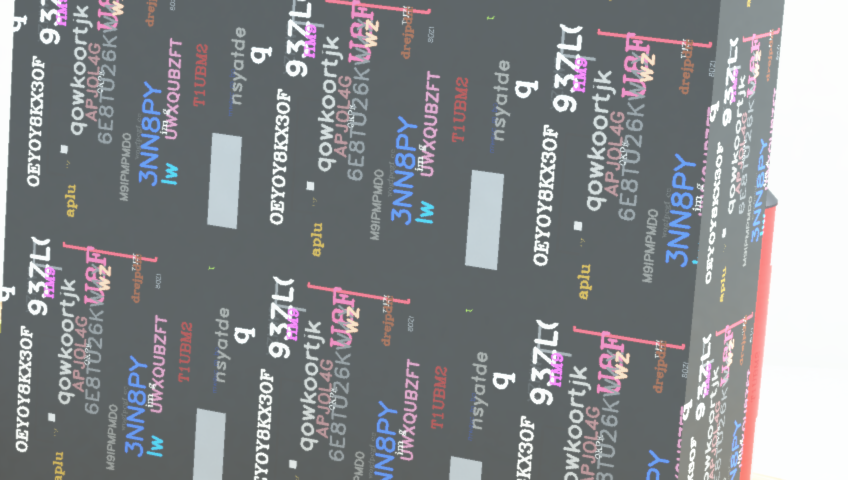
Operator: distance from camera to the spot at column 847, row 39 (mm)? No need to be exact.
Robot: About 3978 mm
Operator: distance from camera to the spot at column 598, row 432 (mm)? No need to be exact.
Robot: About 752 mm
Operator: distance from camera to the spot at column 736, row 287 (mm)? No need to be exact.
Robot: About 768 mm
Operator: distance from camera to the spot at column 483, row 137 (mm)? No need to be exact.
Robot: About 754 mm
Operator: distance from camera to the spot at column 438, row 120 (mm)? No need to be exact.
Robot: About 759 mm
